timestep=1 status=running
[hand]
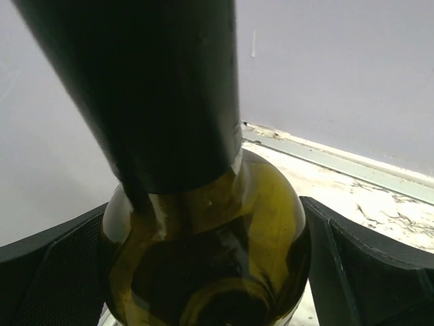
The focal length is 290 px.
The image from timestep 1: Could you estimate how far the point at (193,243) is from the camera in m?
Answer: 0.079 m
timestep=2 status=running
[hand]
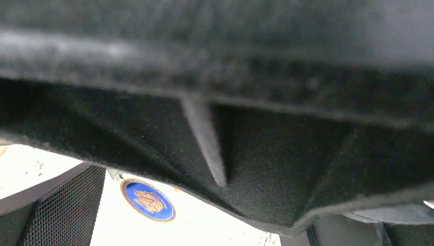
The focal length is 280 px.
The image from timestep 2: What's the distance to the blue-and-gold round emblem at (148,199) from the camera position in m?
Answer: 0.265 m
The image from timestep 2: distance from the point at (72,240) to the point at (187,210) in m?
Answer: 0.165 m
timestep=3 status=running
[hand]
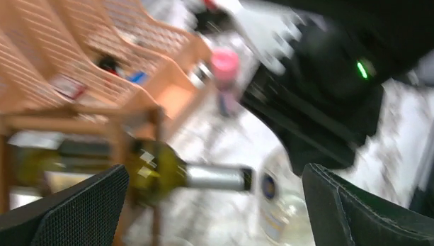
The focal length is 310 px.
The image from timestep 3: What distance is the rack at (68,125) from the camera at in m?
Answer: 0.284 m
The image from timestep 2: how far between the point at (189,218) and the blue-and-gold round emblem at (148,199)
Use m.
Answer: 0.045 m
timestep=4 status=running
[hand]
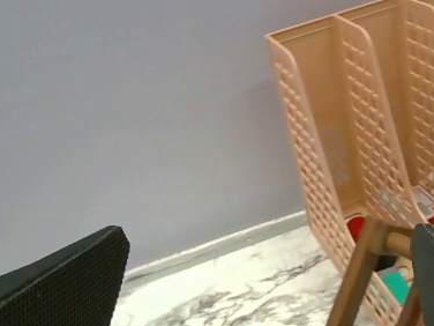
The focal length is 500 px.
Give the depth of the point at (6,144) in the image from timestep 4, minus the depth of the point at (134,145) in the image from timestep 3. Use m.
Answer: 0.262 m
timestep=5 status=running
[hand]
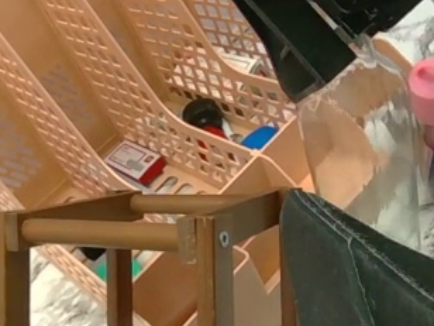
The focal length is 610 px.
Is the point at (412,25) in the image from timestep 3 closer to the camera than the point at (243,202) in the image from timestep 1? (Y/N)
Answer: N
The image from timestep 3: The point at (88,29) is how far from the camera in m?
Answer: 0.658 m
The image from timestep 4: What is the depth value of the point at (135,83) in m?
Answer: 0.587 m
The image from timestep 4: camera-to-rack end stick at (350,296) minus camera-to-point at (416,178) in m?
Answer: -0.350 m
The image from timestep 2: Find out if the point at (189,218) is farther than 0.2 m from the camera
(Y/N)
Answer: Y
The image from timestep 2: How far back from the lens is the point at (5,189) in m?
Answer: 0.294 m
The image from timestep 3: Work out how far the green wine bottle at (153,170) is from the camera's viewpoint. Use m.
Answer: 0.322 m
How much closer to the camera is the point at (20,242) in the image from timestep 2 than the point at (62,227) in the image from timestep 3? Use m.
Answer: 0.023 m
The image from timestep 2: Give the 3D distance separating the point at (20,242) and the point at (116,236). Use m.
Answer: 0.204 m
